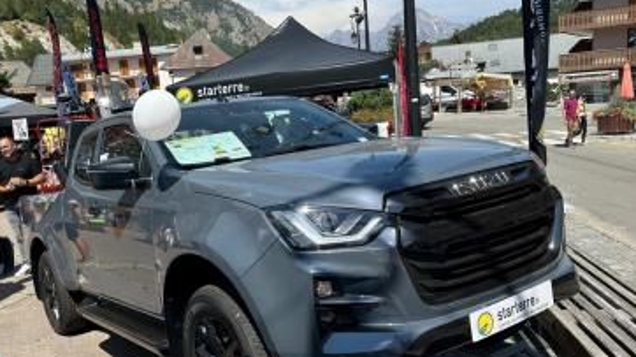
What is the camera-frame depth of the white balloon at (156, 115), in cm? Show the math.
Opposite edges: (156, 89), (156, 141)
Actual size across the view ≈ 31.0 cm
Apparent size = 141 − 89 = 52 px
Focal length ≈ 690 px
Depth = focal length × actual size ÷ apparent size = 690 × 31.0 ÷ 52 = 411.3 cm
